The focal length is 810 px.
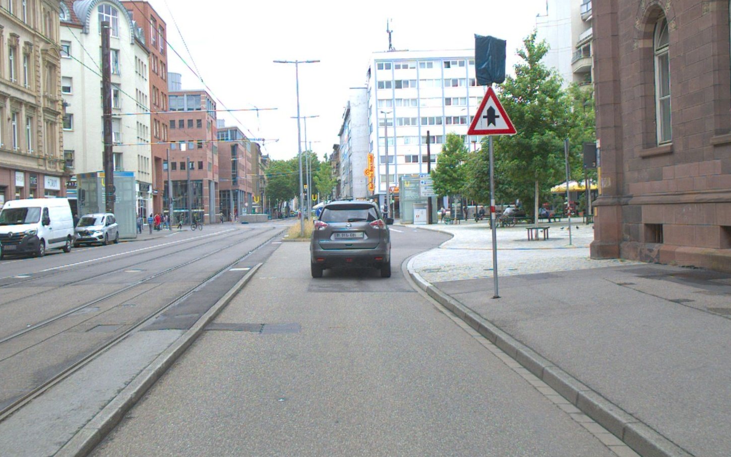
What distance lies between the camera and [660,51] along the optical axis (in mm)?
17112

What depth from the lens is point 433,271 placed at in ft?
63.0

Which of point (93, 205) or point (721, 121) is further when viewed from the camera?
point (93, 205)

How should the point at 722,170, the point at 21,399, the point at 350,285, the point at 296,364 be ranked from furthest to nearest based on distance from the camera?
the point at 350,285, the point at 722,170, the point at 296,364, the point at 21,399

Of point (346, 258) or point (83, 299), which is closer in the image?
point (83, 299)

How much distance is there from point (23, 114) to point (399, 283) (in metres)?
35.7

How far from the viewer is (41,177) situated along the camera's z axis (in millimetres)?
47959

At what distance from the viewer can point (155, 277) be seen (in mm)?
19047

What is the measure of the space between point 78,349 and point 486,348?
4.56m

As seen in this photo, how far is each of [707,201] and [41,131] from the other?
42.7 m

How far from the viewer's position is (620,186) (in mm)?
18488

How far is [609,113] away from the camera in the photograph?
18.6 metres

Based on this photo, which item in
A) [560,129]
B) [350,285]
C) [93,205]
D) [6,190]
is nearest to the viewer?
[350,285]

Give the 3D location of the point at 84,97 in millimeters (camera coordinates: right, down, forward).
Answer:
(-23987, -10620, 68178)

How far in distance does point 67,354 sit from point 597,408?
18.3 ft

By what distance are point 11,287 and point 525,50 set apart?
2221 centimetres

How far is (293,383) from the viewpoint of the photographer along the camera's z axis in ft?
23.8

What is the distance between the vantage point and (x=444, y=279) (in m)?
16.6

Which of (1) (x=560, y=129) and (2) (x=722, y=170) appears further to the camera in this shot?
(1) (x=560, y=129)

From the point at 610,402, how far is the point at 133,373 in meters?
4.06

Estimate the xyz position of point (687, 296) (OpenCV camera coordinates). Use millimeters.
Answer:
(4181, 845, 10771)

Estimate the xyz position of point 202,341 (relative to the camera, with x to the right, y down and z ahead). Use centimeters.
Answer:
(-194, 127, 961)

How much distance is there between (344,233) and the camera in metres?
17.4
